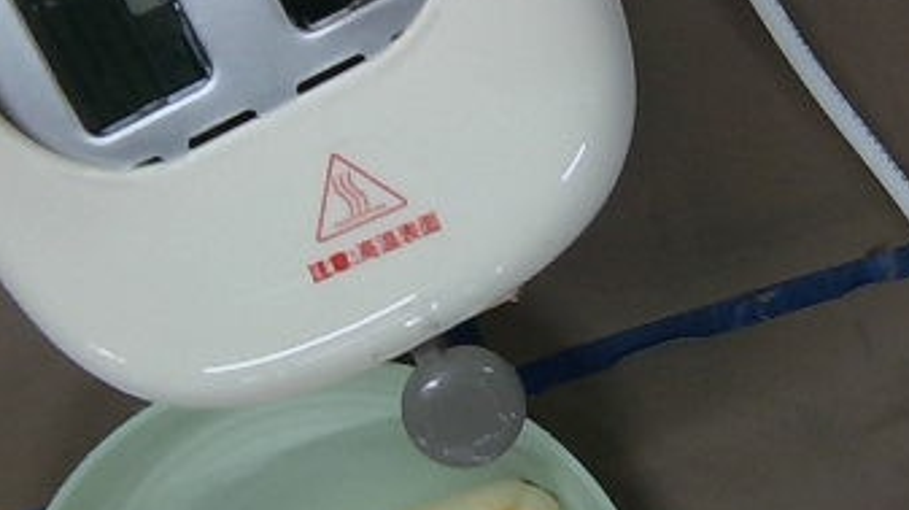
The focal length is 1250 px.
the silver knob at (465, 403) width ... 2.4 centimetres
